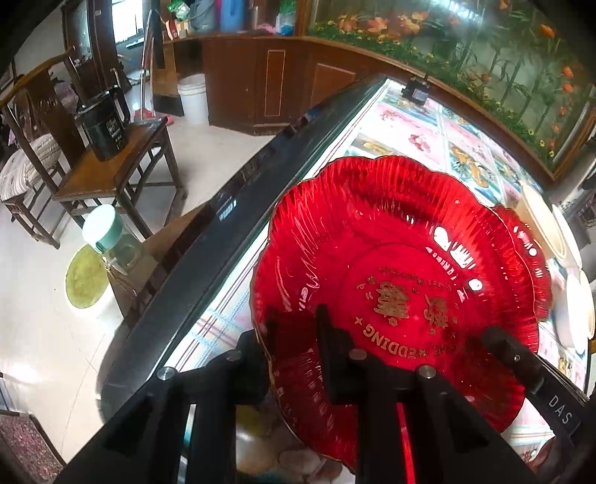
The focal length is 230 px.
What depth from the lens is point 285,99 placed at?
1.215 m

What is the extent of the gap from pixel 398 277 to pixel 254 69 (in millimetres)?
1383

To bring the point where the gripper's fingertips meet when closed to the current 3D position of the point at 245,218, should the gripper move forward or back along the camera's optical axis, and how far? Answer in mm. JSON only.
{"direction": "forward", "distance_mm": 44}

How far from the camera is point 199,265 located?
0.150 m

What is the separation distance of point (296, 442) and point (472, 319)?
15.2cm

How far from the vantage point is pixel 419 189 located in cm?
15.7

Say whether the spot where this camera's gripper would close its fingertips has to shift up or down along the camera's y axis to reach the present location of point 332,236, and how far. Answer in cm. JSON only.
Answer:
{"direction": "up", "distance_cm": 4.5}

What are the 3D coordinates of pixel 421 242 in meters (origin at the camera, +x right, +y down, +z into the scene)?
(0.103, -0.008, 0.166)

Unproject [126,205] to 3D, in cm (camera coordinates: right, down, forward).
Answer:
(-53.5, -14.8, 57.1)

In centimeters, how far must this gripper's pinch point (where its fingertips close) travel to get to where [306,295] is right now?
1.2

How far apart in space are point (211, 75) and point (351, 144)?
145.3 cm

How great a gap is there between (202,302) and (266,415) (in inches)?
3.18

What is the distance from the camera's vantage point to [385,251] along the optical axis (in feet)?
0.523

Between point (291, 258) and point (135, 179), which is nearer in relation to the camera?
point (291, 258)

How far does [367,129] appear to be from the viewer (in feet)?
0.894

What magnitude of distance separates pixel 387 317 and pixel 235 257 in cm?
11.0

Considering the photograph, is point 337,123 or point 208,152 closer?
point 337,123

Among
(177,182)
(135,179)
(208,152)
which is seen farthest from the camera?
(208,152)

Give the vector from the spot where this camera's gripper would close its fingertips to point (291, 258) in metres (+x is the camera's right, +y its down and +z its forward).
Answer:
(-0.002, -0.031, 0.006)

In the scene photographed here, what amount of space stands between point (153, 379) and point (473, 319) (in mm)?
201

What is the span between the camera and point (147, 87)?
1.272 meters

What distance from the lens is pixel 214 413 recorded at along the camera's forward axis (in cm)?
5.1

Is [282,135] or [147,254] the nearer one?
[282,135]

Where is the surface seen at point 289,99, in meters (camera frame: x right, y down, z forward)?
(-0.033, -0.964, 1.217)

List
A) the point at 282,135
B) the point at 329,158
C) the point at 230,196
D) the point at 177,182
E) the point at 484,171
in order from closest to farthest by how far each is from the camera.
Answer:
the point at 230,196, the point at 329,158, the point at 282,135, the point at 484,171, the point at 177,182

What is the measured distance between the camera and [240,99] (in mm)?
1188

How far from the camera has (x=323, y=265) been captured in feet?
0.487
